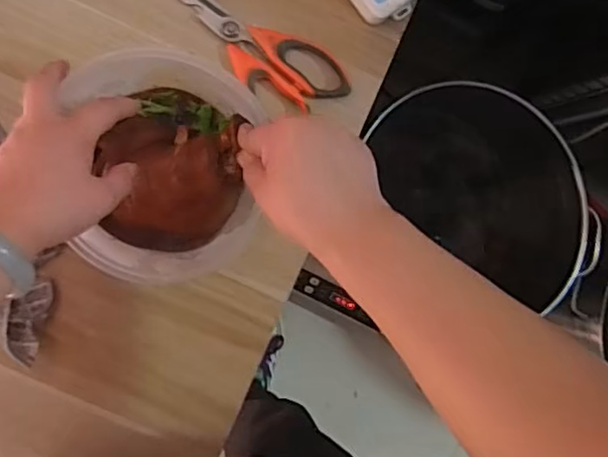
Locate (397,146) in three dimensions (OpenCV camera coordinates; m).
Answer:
(0.164, -0.152, 1.063)

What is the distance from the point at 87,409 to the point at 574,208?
0.762 m

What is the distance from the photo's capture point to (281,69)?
555 millimetres

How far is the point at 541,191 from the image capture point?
1027mm

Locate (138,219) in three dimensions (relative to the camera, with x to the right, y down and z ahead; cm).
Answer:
(-13.1, -1.0, 47.1)

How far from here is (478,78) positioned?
1155 millimetres

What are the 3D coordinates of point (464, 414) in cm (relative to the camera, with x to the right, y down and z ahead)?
(7.7, 8.7, 32.0)

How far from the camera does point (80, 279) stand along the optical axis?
1.792 feet

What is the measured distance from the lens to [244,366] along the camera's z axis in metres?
0.574

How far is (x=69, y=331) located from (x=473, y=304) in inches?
14.64

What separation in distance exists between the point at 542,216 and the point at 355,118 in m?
0.569

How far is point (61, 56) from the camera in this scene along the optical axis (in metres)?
0.542

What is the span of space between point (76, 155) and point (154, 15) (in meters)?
0.231

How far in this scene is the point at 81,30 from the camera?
21.23 inches

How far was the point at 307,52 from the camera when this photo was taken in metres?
0.567

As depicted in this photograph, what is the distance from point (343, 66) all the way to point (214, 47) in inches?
5.07

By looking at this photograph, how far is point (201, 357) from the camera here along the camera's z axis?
0.567 metres

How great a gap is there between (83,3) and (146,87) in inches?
5.65
